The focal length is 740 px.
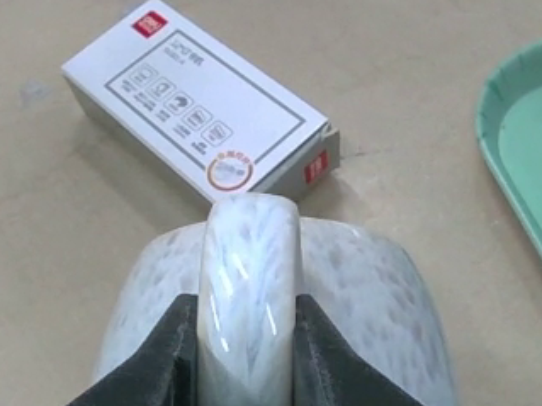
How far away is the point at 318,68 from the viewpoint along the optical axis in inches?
13.46

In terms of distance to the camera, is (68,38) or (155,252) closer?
(155,252)

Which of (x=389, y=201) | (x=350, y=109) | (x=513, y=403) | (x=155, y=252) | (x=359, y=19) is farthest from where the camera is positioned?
(x=359, y=19)

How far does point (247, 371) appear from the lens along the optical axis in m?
0.116

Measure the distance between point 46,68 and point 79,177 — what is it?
0.238 ft

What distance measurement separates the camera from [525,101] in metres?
0.313

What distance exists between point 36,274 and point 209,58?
11.5cm

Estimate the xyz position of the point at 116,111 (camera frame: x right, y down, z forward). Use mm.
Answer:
(-63, -37, 298)

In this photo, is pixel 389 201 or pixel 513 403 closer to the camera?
pixel 513 403

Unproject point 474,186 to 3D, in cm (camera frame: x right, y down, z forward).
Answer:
(8.1, -0.7, 29.8)

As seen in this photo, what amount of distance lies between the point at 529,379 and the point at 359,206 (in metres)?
0.093

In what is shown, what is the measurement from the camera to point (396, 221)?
295 mm

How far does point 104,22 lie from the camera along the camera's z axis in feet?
1.241

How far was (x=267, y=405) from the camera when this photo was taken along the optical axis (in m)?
0.115

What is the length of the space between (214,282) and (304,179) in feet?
0.557

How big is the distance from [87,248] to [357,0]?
175 mm

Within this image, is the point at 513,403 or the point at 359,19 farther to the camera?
the point at 359,19

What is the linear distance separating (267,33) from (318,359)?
275mm

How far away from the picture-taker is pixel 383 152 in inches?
12.32

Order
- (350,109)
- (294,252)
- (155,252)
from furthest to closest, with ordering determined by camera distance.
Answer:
1. (350,109)
2. (155,252)
3. (294,252)

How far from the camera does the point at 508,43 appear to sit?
1.099 feet

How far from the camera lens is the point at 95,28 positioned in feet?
1.237

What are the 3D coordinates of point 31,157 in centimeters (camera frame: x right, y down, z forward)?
(-11.0, -2.1, 33.7)
